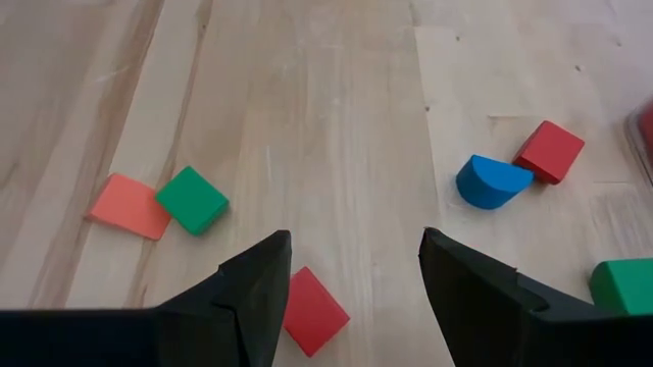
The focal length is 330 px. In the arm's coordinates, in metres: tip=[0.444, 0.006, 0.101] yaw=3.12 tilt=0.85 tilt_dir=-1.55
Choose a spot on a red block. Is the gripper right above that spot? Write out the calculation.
Red block: pixel (311, 310)
Spot straight below the gripper: (353, 297)
Gap right in the picture ≈ -0.024 m
Gap up in the picture ≈ -0.011 m
Picture right, in the arm's axes = (cos(yaw), sin(yaw)) = (cos(3.12), sin(3.12)) = (-1.000, 0.022)
Picture up, in the arm's axes = (-sin(yaw), cos(yaw)) = (-0.022, -1.000)
Move = gap right · picture right + gap up · picture up = -0.024 · (-1.000, 0.022) + (-0.011) · (-0.022, -1.000) = (0.024, 0.010) m
Goal = tip + move = (0.444, 0.006) + (0.024, 0.010) = (0.468, 0.016) m
Length of the move = √(0.024² + 0.010²) = 0.026 m
Lined up (within 0.02 m)? 0.026 ≥ 0.02, so no
